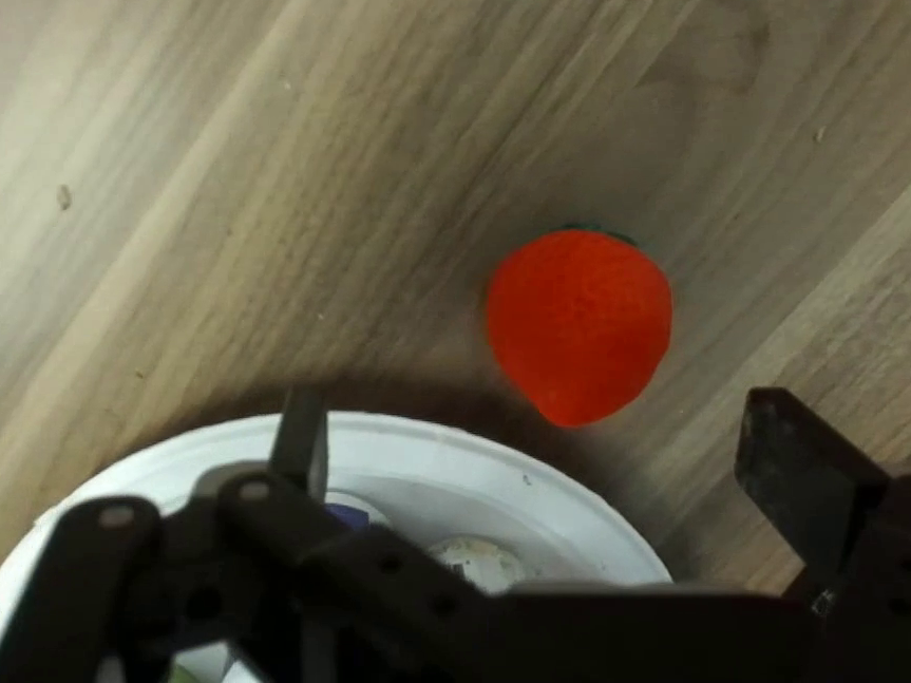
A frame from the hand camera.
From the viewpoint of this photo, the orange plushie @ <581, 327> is 17.2cm away.
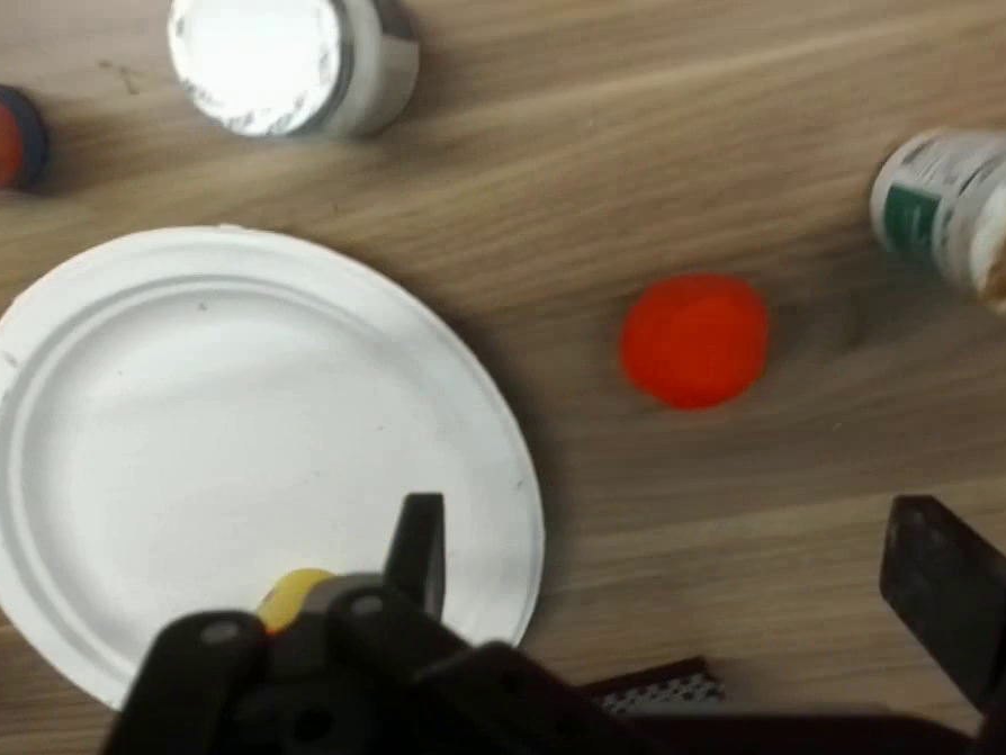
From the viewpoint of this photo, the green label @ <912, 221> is 23.1cm away.
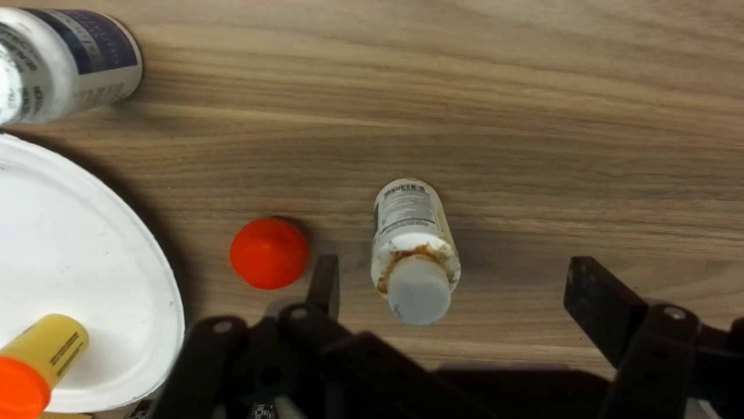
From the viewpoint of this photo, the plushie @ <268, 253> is 23.2cm away.
